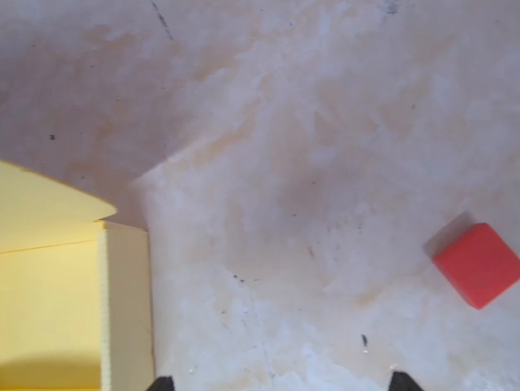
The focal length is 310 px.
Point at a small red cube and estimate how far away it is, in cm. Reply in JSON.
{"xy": [479, 266], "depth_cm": 15.5}
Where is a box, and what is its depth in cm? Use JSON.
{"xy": [45, 316], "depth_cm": 23.2}
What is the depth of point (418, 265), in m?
0.174
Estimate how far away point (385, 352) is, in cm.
17.5
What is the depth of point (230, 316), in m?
0.198
